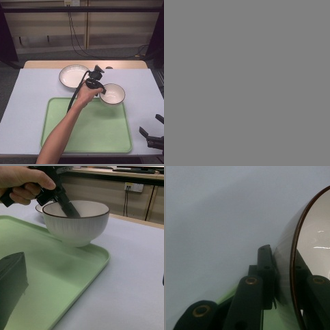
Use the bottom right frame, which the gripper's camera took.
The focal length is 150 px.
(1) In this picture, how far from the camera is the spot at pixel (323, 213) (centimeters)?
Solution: 10.1 centimeters.
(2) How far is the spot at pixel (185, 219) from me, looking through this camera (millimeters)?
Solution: Approximately 147 millimeters.
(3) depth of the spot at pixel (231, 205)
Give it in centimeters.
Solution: Looks like 16.3 centimeters.
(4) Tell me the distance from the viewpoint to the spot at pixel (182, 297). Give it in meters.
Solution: Looks like 0.133 meters.
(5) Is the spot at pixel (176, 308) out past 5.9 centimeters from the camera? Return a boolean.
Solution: True
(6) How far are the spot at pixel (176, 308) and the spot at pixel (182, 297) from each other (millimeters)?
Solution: About 9 millimeters, straight-line.
